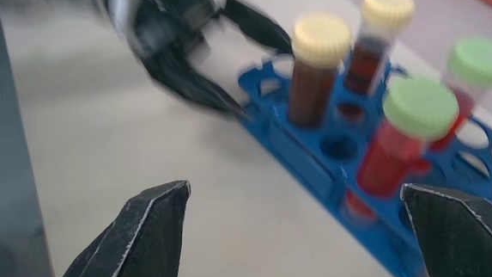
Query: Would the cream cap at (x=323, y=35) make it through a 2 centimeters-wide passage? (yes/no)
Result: no
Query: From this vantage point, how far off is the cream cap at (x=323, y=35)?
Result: ~19.7 centimeters
